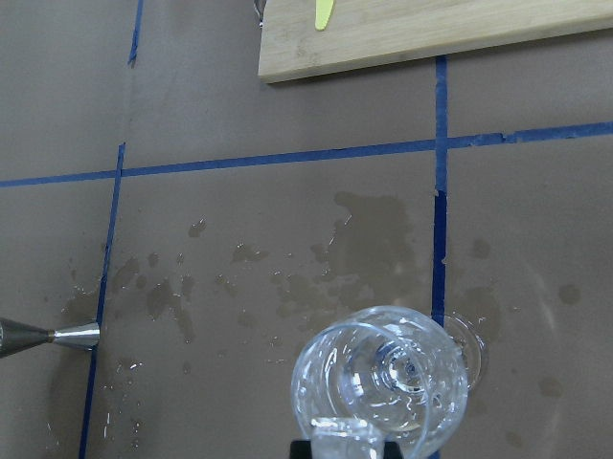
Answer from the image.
Quick one: depth of the spot at x=253, y=230? Measure in meters.
=> About 0.460 m.
Quick one: depth of the spot at x=232, y=404? Measure in meters.
=> About 0.437 m.
Quick one: depth of the spot at x=183, y=208? Measure in meters.
=> About 0.507 m.
Quick one: depth of the spot at x=178, y=439? Measure in meters.
=> About 0.458 m.
Quick one: depth of the spot at x=84, y=209? Measure in meters.
=> About 0.583 m.
Quick one: depth of the spot at x=37, y=28? Measure in meters.
=> About 0.708 m.
how far is it the spot at x=253, y=230 to the spot at x=178, y=439
Measure in meters.
=> About 0.230 m.
depth from camera for the spot at x=16, y=373
Measure in meters.
=> About 0.591 m.
